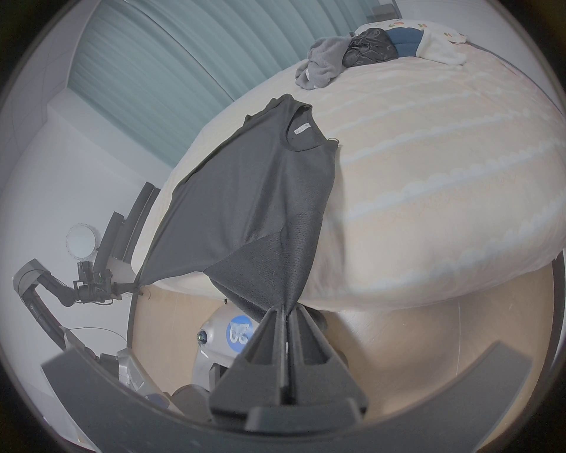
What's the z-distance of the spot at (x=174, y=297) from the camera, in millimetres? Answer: About 1045 millimetres from the camera.
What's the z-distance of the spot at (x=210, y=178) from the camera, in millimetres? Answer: About 344 millimetres from the camera.
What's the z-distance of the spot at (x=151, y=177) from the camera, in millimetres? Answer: About 1988 millimetres from the camera.
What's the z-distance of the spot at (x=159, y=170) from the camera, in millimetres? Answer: About 2112 millimetres from the camera.
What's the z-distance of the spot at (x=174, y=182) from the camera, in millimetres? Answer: About 714 millimetres from the camera.
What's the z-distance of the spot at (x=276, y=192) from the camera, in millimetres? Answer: About 197 millimetres from the camera.
